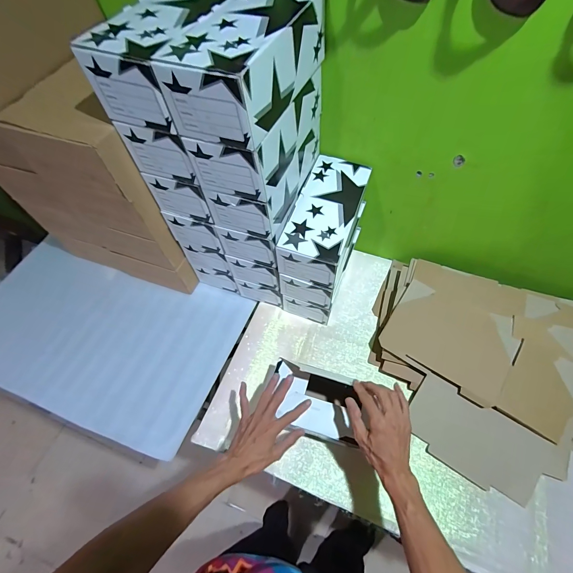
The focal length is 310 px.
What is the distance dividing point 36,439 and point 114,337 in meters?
1.133

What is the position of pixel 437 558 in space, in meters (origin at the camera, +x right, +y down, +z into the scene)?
(0.186, 0.334, 0.365)

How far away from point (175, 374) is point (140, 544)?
1.346 ft

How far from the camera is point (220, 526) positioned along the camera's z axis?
3.821 ft

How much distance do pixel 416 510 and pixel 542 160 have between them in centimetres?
62.7

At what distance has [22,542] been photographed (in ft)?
4.074

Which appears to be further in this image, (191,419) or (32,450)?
(32,450)

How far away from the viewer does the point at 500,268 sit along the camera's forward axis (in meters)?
0.828

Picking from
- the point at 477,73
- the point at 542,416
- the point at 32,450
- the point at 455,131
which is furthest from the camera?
the point at 32,450

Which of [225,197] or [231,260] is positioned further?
[231,260]

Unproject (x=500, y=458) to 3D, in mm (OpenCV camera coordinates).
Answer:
(436, 351, 609)

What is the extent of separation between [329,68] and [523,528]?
0.928 m

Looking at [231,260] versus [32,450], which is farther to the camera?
[32,450]

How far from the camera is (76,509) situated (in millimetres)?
1326

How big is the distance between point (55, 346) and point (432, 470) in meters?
0.932

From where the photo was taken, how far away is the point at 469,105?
515 mm

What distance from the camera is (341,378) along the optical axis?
0.586 m

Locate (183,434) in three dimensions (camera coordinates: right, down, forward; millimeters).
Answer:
(-227, 328, 690)

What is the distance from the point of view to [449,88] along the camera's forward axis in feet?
1.657

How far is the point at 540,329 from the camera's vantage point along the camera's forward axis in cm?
68.2

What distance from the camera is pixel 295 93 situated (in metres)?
0.486

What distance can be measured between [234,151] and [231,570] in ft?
2.133

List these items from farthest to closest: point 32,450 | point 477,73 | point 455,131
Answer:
1. point 32,450
2. point 455,131
3. point 477,73
